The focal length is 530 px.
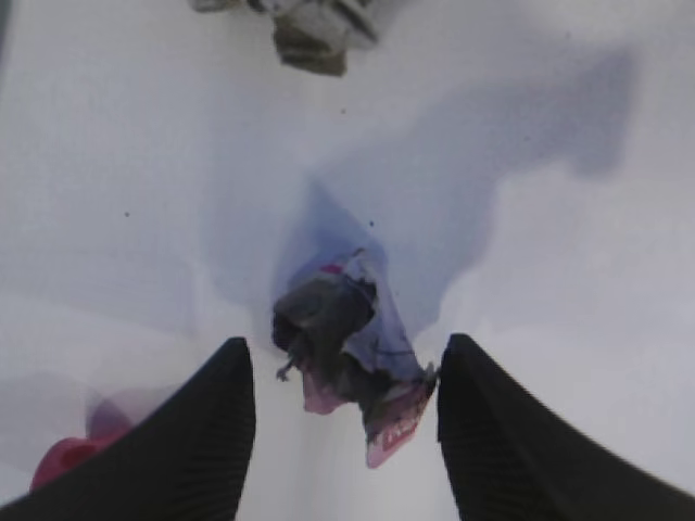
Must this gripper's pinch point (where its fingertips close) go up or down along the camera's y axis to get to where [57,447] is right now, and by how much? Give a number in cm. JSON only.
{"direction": "down", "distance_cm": 2.7}

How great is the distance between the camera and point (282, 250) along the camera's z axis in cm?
12.7

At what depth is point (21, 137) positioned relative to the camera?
4.42 inches

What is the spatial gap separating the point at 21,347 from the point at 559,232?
136 mm

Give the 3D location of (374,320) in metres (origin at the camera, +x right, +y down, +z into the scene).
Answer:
(0.005, 0.017, 0.109)

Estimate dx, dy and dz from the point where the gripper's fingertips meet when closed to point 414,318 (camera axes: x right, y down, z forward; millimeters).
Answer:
(18, -5, 17)

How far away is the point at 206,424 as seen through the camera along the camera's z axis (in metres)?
0.083

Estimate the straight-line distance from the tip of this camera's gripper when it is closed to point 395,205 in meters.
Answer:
0.036

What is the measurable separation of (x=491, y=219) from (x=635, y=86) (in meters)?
0.041

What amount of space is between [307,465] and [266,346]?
4.4 centimetres

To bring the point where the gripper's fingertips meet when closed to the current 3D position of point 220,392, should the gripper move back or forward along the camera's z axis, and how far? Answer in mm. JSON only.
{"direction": "back", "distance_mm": 29}

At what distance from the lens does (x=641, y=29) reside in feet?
0.363

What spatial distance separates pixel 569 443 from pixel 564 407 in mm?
86

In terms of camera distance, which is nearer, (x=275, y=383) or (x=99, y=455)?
(x=99, y=455)

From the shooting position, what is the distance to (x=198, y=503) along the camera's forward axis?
7.8 centimetres

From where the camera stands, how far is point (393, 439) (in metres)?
0.121

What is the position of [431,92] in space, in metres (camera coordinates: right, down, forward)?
(0.017, -0.031, 0.114)

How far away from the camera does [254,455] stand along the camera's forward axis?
156 millimetres

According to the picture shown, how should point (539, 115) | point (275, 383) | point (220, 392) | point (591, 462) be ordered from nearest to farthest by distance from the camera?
point (591, 462)
point (220, 392)
point (539, 115)
point (275, 383)

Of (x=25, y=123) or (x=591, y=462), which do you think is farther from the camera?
(x=25, y=123)

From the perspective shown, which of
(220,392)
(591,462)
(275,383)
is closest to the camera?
(591,462)

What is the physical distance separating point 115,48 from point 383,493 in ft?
0.466

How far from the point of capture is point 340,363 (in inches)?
4.26

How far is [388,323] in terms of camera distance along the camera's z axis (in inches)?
4.34

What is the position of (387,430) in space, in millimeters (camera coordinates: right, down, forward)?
(8, 41, 115)

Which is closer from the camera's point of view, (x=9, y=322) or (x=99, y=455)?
(x=99, y=455)

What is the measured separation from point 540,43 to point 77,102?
0.096m
